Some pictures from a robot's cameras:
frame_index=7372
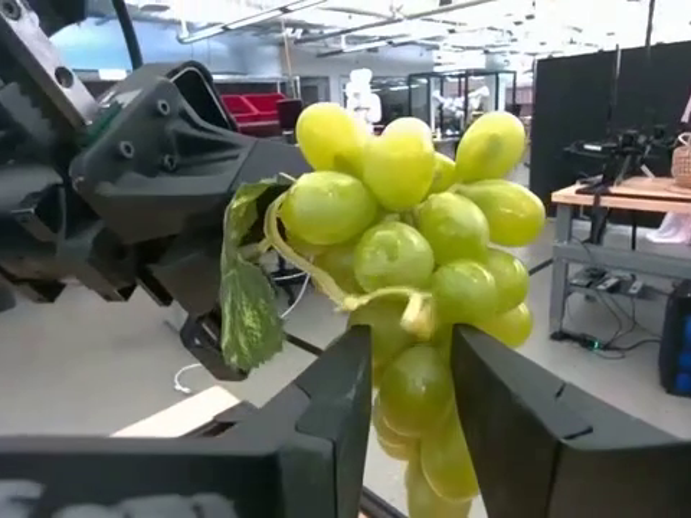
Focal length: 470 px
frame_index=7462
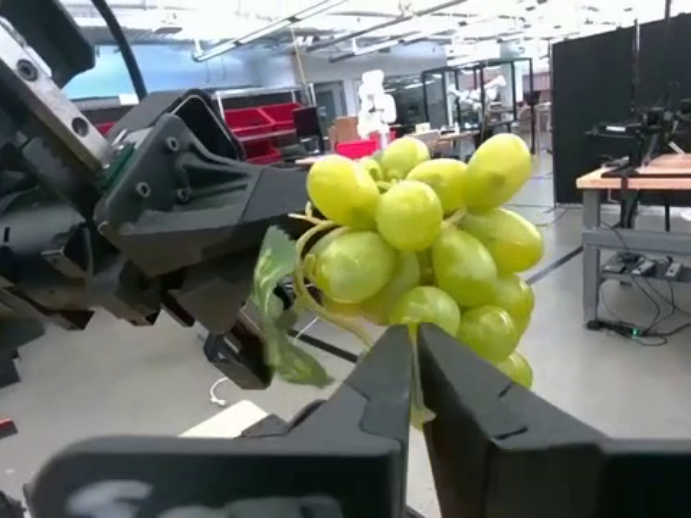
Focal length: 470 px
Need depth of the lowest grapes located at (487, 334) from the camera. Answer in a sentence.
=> It's roughly 13.0 centimeters from the lens.
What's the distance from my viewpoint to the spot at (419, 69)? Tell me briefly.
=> 515.0 centimeters, roughly.
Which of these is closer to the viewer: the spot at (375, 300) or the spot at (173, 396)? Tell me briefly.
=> Looks like the spot at (375, 300).
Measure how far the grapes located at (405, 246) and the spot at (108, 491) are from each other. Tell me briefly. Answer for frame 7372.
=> About 7.3 centimeters.
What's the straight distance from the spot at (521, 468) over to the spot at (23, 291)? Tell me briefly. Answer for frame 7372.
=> Roughly 20.1 centimeters in a straight line.
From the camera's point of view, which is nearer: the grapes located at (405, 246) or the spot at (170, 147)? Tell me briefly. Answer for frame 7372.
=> The grapes located at (405, 246), it seems.
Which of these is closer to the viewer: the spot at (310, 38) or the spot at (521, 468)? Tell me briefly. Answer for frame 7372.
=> Looks like the spot at (521, 468).
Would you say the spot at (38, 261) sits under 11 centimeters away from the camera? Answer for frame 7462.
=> No
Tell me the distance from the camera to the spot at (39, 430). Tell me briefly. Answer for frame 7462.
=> Maybe 239.2 centimeters.
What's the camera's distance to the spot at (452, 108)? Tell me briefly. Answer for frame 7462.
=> Somewhere near 511.2 centimeters.
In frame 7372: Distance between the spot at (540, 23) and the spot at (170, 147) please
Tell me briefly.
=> approx 546.7 centimeters
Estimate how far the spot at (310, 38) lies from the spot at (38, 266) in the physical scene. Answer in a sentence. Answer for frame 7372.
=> That's roughly 554.1 centimeters.
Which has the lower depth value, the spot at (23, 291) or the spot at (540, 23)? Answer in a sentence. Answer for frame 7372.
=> The spot at (23, 291) is nearer the lens.
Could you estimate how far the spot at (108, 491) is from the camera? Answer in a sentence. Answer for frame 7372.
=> I'd say 3.6 centimeters.
